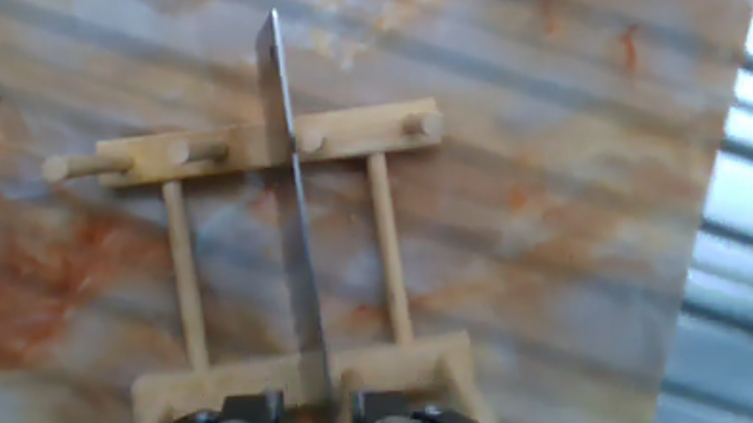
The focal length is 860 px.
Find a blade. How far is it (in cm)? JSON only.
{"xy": [273, 71], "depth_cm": 39.2}
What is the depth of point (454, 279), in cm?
39.6
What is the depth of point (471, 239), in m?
0.395
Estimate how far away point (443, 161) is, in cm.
39.4
